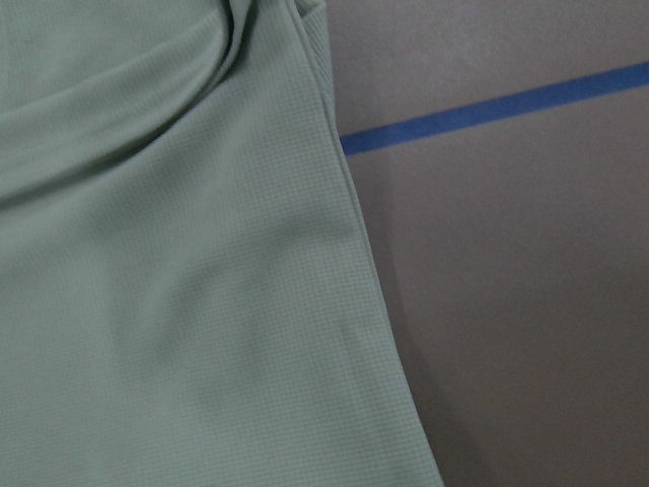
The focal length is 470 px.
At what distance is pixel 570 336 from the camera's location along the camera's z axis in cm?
19.1

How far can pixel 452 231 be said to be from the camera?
202mm

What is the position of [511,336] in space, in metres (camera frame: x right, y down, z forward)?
(0.077, 0.039, 0.194)

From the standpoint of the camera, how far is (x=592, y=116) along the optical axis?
19.9cm

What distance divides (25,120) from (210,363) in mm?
158

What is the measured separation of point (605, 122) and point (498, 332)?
0.327ft

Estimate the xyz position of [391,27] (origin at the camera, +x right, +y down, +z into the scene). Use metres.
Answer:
(0.031, -0.099, 0.217)

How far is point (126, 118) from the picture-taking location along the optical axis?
230 millimetres

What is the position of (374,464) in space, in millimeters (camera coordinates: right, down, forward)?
(20, 92, 194)

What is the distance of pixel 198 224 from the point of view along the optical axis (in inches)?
8.58

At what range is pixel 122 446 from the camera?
21.3 cm

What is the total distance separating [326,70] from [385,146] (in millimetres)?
46

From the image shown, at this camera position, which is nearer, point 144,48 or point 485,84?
point 485,84

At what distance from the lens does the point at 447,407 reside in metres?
0.195

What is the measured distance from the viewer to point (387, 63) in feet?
0.706

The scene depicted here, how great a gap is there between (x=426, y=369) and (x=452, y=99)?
118 millimetres

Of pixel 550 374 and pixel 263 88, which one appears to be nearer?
pixel 550 374

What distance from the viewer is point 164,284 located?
217 mm

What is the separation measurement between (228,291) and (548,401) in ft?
0.466

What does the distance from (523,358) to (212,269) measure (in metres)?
0.140
